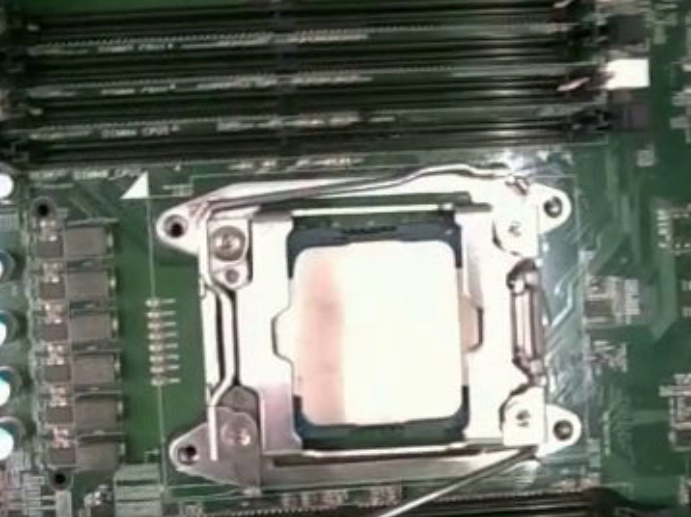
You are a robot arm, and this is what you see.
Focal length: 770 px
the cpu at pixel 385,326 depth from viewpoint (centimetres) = 18.7
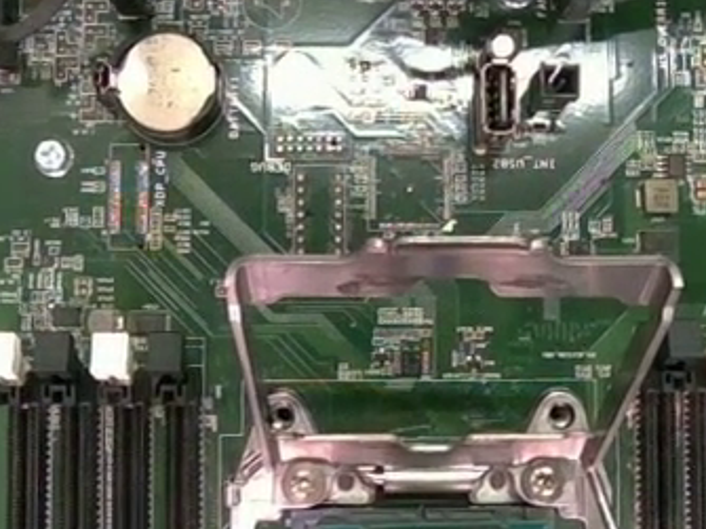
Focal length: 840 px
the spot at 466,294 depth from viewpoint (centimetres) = 17.0
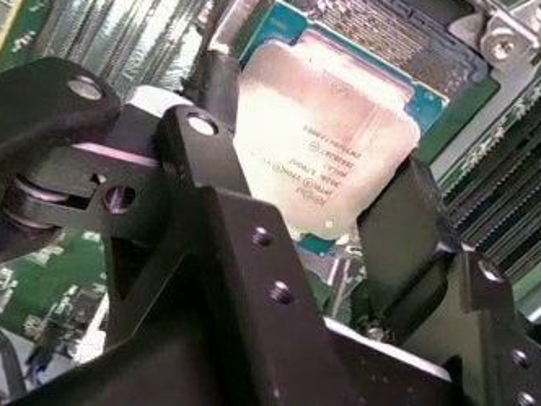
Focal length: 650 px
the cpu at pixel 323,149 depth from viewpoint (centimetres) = 15.3
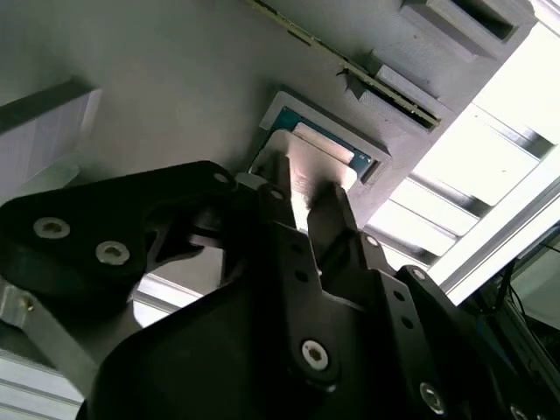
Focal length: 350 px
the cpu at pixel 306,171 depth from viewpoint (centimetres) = 15.2
